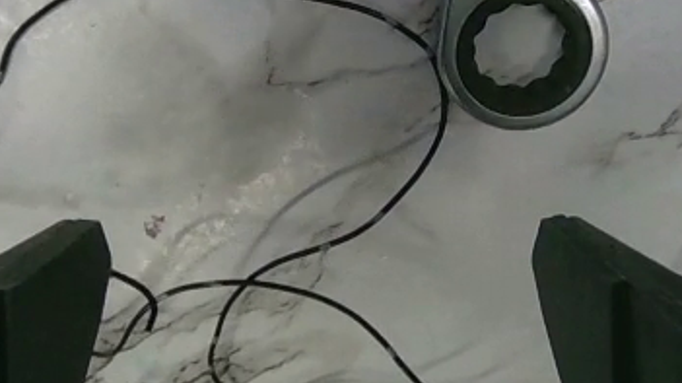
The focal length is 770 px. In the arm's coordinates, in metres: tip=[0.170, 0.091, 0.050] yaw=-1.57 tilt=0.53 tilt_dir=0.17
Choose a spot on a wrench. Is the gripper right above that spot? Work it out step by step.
Wrench: at (511, 47)
Going straight down, the gripper lands at: (341, 164)
Offset right in the image ≈ 0.039 m
Offset up in the image ≈ 0.029 m
Image right, in the arm's axes = (cos(yaw), sin(yaw)) = (cos(-1.57), sin(-1.57)) = (0.001, -1.000)
Image up, in the arm's axes = (-sin(yaw), cos(yaw)) = (1.000, 0.001)
Move = offset right · image right + offset up · image up = 0.039 · (0.001, -1.000) + 0.029 · (1.000, 0.001) = (0.029, -0.039) m
Target = tip + move = (0.170, 0.091) + (0.029, -0.039) = (0.199, 0.052) m
Distance to move = √(0.029² + (-0.039)²) = 0.049 m
Lined up (within 0.02 m)? 0.049 ≥ 0.02, so no
